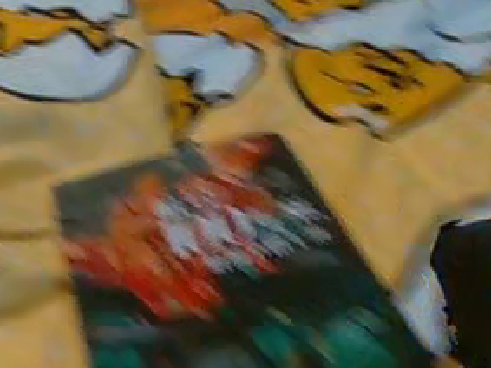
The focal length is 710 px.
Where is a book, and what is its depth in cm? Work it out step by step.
Pixel: (242, 311)
Edges: (91, 354), (368, 269)
Size in pixels = √((368 - 91)² + (354 - 269)²) = 290 px
Real size ≈ 13.3 cm
Depth = focal length · real size / size in pixels = 710 · 13.3 / 290 = 32.6 cm
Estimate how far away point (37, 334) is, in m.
0.328
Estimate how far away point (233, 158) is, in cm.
40.1
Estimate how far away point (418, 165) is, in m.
0.406
